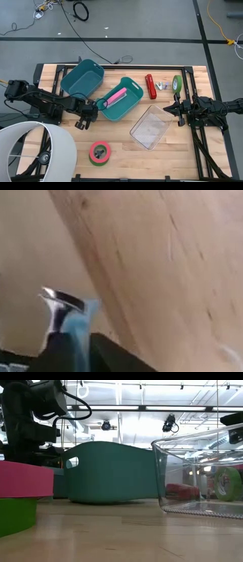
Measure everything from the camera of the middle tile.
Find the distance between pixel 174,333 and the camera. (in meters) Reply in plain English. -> The estimated depth of pixel 174,333 from the camera is 0.138 meters.
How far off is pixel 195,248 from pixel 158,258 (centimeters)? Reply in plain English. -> A straight line from pixel 158,258 to pixel 195,248 would be 1.3 centimeters long.
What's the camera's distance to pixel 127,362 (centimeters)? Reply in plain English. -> From the viewpoint of this photo, pixel 127,362 is 8.6 centimeters away.
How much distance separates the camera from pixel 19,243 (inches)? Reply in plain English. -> Along the camera's viewing axis, pixel 19,243 is 5.1 inches out.
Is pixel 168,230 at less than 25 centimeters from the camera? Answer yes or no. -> Yes.
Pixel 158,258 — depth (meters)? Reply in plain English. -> Pixel 158,258 sits 0.134 meters from the camera.
